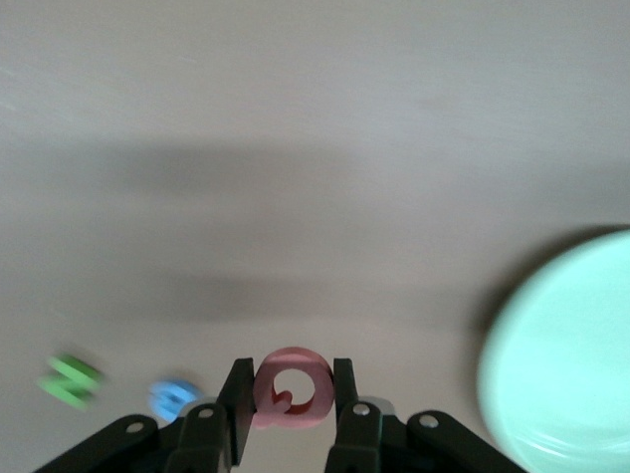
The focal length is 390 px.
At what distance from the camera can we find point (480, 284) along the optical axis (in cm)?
26.4

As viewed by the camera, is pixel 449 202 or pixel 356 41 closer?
pixel 356 41

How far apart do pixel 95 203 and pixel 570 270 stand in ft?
1.05

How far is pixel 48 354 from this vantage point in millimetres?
281

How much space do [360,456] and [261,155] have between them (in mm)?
192

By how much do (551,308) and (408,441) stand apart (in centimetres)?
20.9

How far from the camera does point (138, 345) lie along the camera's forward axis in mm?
278

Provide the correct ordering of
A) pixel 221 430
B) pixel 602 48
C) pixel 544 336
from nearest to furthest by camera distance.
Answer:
1. pixel 221 430
2. pixel 602 48
3. pixel 544 336

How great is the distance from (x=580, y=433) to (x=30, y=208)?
0.42 m

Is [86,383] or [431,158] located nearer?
[431,158]

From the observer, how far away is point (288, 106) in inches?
9.37

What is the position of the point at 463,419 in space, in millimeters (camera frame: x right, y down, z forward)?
(113, 140, 290)

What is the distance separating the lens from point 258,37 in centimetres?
22.9

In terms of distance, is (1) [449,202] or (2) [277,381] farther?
(2) [277,381]

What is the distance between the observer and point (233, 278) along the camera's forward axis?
10.42 inches

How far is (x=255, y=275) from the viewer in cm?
26.4

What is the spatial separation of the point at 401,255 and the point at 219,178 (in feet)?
0.43

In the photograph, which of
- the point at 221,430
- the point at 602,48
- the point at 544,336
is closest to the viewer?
the point at 221,430

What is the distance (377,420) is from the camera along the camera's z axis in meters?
0.11

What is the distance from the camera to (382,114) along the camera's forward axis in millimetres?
239

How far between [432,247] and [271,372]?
15.1cm

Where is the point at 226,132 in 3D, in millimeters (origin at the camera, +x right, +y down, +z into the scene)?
(-56, -65, 242)

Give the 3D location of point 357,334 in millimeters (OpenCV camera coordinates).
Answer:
(30, 69, 274)
